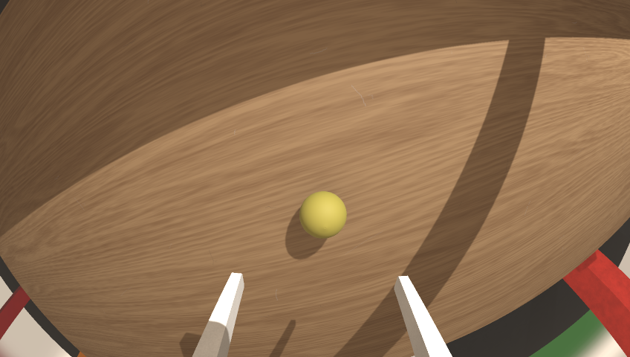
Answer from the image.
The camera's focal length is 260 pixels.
Question: how far is the ball at pixel [322, 214] in front of gripper along the direction its pointing
A: 14.2 cm
B: 8.1 cm
Answer: B

Question: how far is the point at [520, 192] in front of gripper along the direction its pointing
A: 18.9 cm
B: 27.4 cm
C: 13.0 cm
D: 39.6 cm
Answer: C

Question: how far is the point at [426, 18] in front of gripper along the direction its pointing
A: 12.3 cm
B: 25.3 cm
C: 6.0 cm
D: 2.9 cm
Answer: A

Question: how far is the point at [304, 27] in front of gripper along the direction its pointing
A: 11.9 cm
B: 6.2 cm
Answer: A

Question: sideways offset the ball at pixel [322, 214] vs gripper
Answer: right: 0.4 cm

Question: how far to strafe and how far to raise or lower to aim at the point at [304, 27]
A: left: 1.0 cm, up: 14.8 cm
B: left: 1.0 cm, down: 14.8 cm
Answer: A

Question: Check the wrist cam and decide if the hand goes up or down to aim at the point at [426, 18].
A: up
B: down
Answer: A

Question: Before grasping the point at [426, 18], should you move the gripper right?
A: Yes
B: No
Answer: A

